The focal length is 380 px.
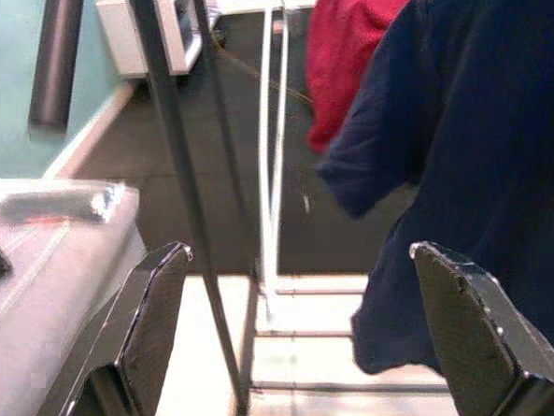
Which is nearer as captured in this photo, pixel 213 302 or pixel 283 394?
pixel 213 302

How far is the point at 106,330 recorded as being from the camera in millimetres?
73

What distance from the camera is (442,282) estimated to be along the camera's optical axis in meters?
0.095

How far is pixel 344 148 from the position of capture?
398 millimetres

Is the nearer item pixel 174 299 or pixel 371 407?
pixel 174 299

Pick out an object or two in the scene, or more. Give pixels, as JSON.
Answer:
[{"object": "white hanger", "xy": [272, 151]}]

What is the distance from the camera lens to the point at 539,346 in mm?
70

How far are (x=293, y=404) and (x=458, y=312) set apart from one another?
2.761 feet

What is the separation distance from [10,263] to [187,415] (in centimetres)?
47.6

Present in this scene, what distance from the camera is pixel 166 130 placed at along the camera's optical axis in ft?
1.032

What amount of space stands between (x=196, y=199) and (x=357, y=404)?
0.664m

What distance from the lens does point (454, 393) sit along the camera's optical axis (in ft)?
0.287

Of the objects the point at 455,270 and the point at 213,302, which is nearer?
the point at 455,270

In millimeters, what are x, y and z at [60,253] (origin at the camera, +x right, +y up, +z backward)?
(-408, -86, -707)

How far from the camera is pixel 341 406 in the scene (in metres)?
0.817

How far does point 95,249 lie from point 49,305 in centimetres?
13.4

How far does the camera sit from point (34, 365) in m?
0.573

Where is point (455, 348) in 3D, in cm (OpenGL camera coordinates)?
(4.1, -3.2, -8.7)
